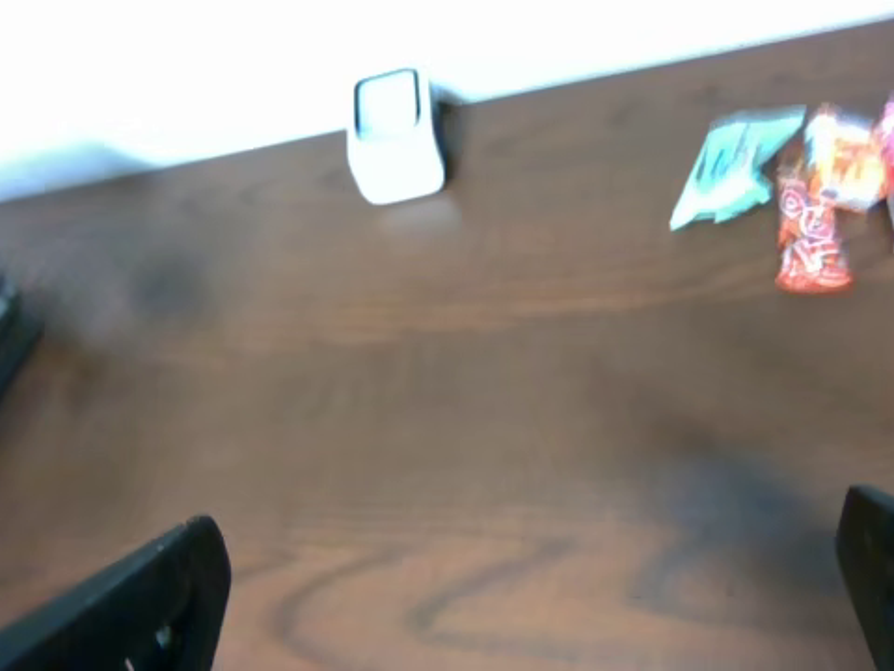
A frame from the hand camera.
What distance is the teal packet @ (727, 187) from the robot's fingertips?
44.9 centimetres
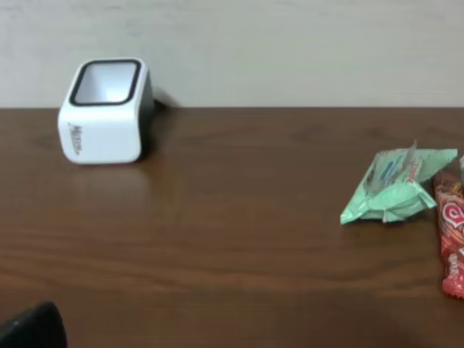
What distance is the teal packet @ (391, 195) from the robot's fingertips?
29.3 centimetres
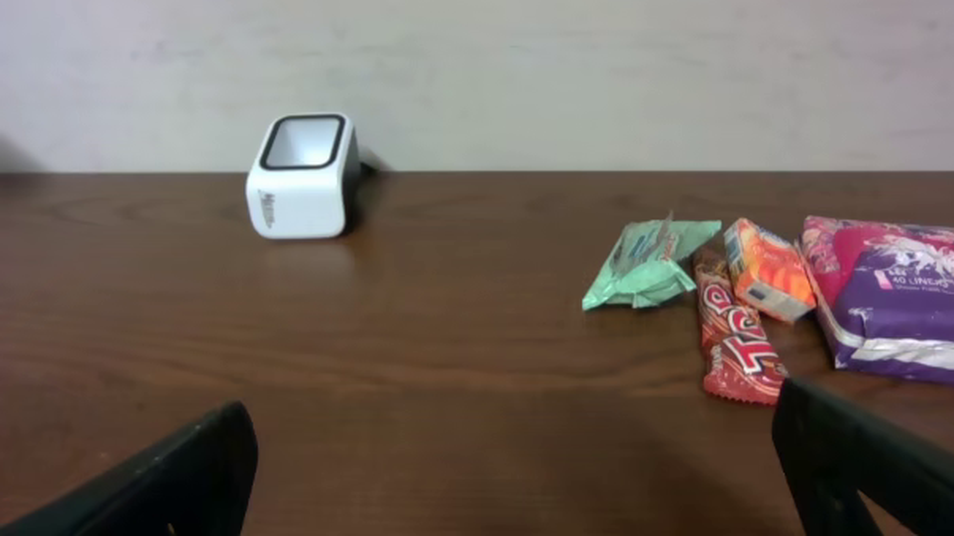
What distance is the white scanner @ (304, 174) from the robot's fingertips?
41.9 centimetres
